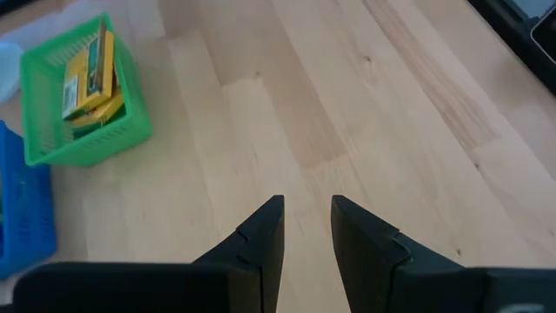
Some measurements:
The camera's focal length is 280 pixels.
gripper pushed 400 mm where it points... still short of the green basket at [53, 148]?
no
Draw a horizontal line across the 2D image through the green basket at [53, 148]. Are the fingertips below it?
Yes.
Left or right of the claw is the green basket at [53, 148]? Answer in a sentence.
In this image, the green basket at [53, 148] sits on the gripper's left.
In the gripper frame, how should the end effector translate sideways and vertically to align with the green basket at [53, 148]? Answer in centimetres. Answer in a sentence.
To line the gripper up with the green basket at [53, 148] in its own frame, it should move 25.0 cm left and 3.4 cm down.
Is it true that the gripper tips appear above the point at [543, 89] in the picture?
No.
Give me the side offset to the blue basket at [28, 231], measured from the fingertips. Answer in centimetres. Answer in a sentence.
The TCP must translate sideways to align with the blue basket at [28, 231], by 25.2 cm left.
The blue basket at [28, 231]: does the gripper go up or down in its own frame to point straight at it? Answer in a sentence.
For pointing at the blue basket at [28, 231], the required vertical shift in the gripper's frame is down.
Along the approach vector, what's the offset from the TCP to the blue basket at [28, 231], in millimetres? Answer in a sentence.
The blue basket at [28, 231] lies ahead of the gripper tips, along the gripper axis, by 129 mm.
